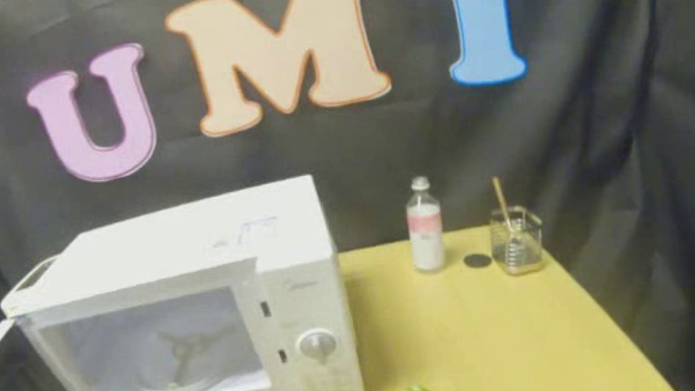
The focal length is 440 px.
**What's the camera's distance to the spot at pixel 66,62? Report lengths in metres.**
Roughly 0.714 m from the viewpoint.

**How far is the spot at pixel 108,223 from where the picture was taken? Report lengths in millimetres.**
856 mm.

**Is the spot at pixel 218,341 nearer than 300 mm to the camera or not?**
no

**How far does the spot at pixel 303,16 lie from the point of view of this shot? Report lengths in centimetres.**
Depth: 72.2 cm.

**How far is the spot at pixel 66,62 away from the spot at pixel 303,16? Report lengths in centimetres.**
About 48.2 cm, straight-line.

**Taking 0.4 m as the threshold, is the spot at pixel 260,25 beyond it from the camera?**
yes

